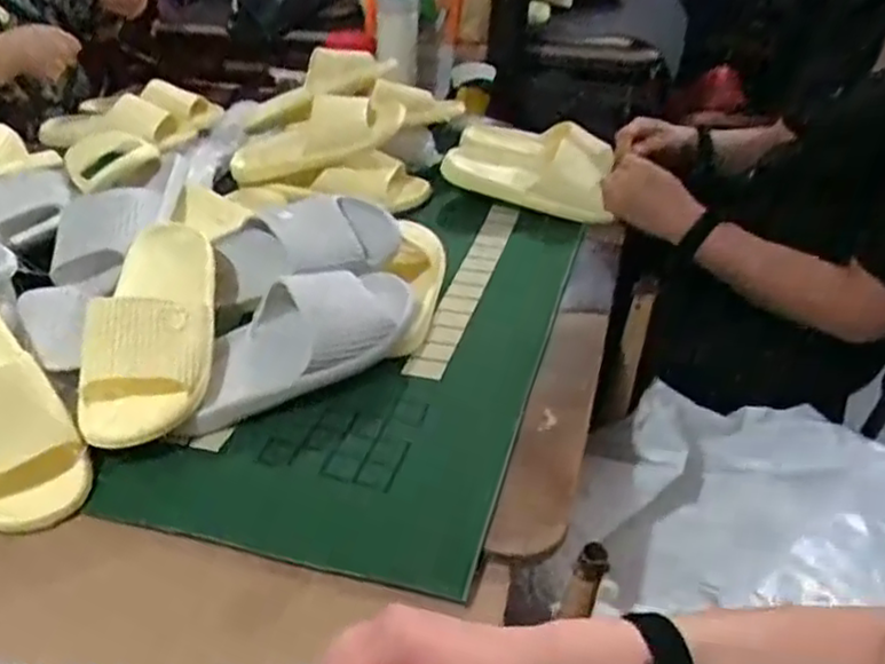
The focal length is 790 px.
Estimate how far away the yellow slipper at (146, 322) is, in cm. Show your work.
Edges: (157, 224), (140, 445)
Actual size across the view ≈ 20.4 cm
Size in the image = √((157 − 140)² + (445 − 224)²) = 222 px
Distance = focal length × actual size / size in the image = 790 × 20.4 / 222 = 72.6 cm
